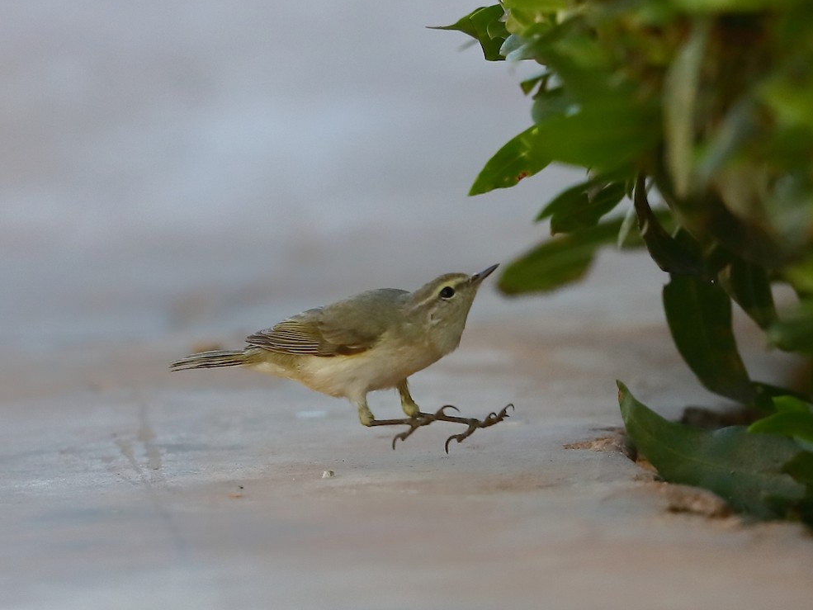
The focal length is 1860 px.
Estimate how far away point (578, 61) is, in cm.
41.4
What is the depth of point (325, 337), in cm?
61.2
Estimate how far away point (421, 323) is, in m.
0.602
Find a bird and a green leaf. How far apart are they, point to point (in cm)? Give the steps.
Bird: pixel (366, 347), depth ~ 60.5 cm
Green leaf: pixel (716, 459), depth ~ 48.2 cm
Difference in the image plane ~ 10.2 cm
Depth difference = 60.5 - 48.2 = 12.3 cm
Distance = sqrt(difference in the image plane**2 + depth difference**2) = sqrt(10.2**2 + 12.3**2) = 16.0 cm
